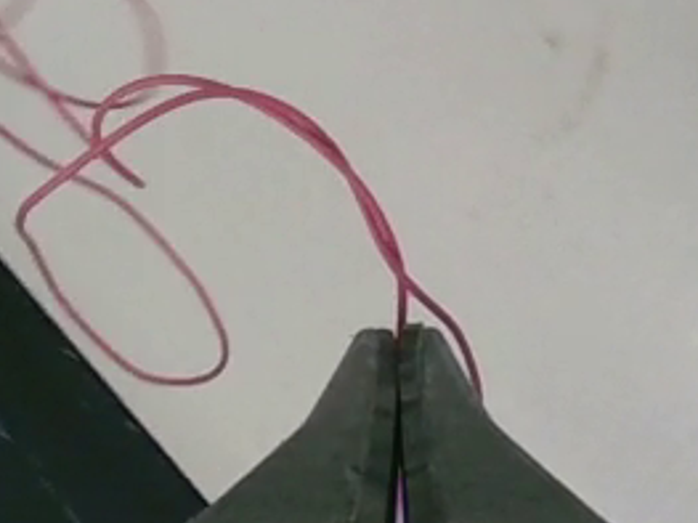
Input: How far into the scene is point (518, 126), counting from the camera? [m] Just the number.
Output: 0.334
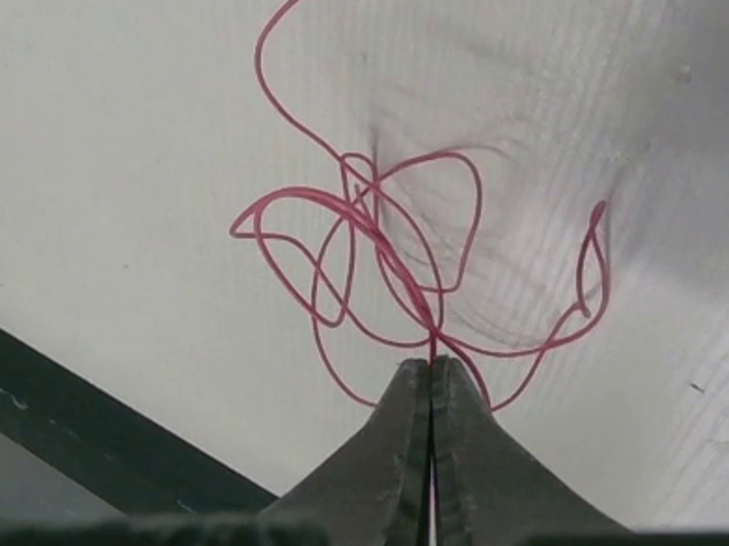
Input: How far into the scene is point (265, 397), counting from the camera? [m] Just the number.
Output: 0.320
